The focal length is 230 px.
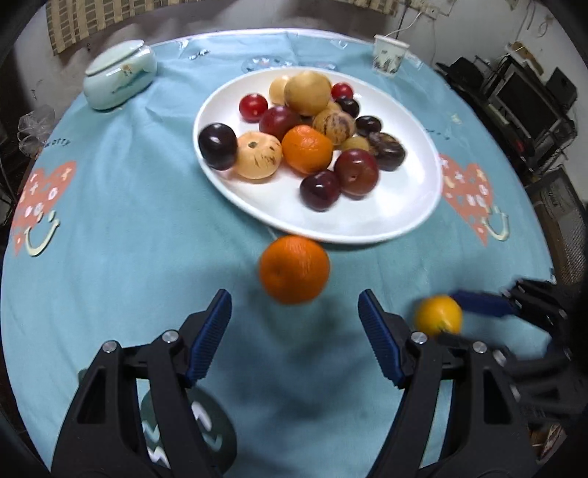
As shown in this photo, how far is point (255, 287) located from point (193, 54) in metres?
0.438

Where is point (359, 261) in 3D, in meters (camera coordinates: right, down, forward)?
(0.052, 0.023, 0.175)

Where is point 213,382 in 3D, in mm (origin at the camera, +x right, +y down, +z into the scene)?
(-55, 101, 122)

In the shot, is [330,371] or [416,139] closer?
[330,371]

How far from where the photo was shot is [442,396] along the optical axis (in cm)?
13.0

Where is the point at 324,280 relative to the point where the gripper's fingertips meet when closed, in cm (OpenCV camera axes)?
(1.9, -0.5, 0.8)

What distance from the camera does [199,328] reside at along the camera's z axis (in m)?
0.081

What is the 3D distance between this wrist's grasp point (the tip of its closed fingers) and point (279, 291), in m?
0.010

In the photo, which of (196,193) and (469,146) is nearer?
(196,193)

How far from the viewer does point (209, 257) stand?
15.9 centimetres

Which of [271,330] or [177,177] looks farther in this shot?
[177,177]

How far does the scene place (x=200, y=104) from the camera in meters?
0.231

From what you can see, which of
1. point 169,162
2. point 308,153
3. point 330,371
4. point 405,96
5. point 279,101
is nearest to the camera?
point 330,371

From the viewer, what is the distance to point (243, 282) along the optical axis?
156 millimetres

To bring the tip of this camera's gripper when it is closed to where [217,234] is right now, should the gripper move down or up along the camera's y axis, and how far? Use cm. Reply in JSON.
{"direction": "up", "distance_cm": 3.4}

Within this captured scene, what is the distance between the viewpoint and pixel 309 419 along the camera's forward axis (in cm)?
11.8

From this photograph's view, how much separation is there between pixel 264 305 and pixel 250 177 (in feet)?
0.321

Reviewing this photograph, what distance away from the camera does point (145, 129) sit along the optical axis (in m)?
0.203

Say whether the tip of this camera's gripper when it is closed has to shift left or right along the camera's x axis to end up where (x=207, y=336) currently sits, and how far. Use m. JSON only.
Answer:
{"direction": "left", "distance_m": 0.035}

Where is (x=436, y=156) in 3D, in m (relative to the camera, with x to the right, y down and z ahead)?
(0.156, -0.085, 0.202)

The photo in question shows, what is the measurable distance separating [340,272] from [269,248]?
0.201 ft

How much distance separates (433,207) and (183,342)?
0.651 feet

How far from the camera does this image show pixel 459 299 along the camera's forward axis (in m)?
0.131

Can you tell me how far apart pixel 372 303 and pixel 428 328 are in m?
0.064

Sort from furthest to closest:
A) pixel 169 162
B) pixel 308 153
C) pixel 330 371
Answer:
pixel 169 162, pixel 308 153, pixel 330 371

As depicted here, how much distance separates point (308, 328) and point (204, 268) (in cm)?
8.6

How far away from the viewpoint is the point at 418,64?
0.417 metres
